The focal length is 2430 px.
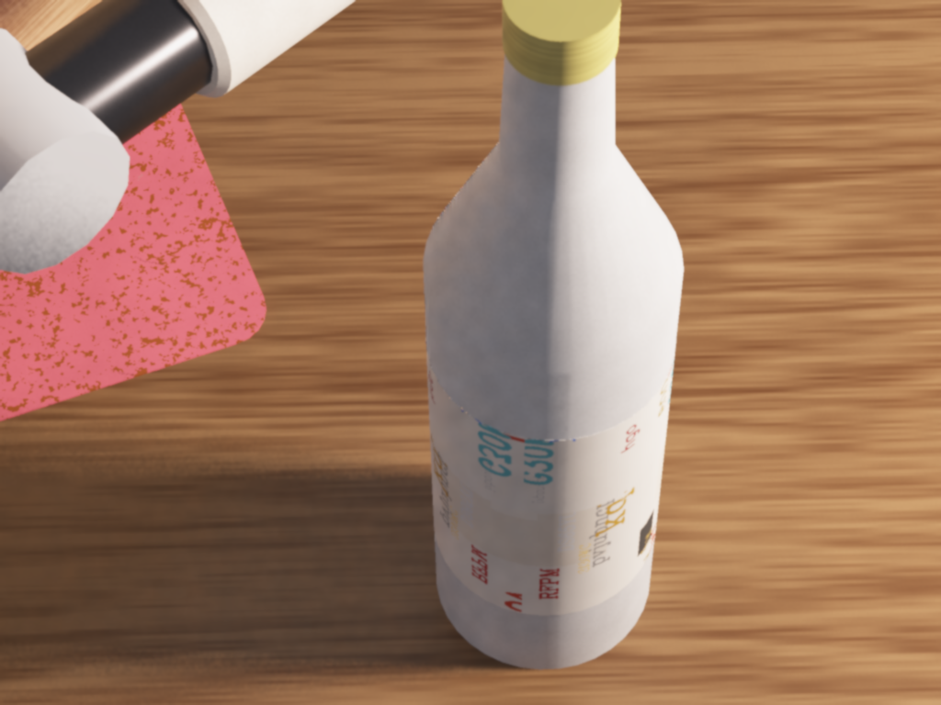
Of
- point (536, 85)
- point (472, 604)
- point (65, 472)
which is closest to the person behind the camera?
point (536, 85)

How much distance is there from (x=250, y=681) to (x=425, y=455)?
109 mm

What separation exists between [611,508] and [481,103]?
0.27 meters

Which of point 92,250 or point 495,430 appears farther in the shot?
point 92,250

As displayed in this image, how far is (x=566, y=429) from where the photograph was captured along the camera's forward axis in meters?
0.71

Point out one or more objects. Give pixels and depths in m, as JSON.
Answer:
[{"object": "bottle", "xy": [549, 357], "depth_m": 0.686}]

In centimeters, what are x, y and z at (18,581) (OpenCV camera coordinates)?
(-16.1, 8.1, 86.4)

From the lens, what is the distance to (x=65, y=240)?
2.513ft

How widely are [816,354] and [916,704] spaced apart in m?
0.15

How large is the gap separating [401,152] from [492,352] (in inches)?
11.60

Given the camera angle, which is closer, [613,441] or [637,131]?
[613,441]

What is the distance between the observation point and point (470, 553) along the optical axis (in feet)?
2.61

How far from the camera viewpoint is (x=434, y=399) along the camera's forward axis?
746 mm

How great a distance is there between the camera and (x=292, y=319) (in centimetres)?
92.7

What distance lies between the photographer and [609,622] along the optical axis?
829mm

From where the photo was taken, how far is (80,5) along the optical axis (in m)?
0.97

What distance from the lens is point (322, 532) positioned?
34.42 inches

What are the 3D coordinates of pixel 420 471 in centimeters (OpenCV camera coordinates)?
(-1.8, 4.3, 88.8)
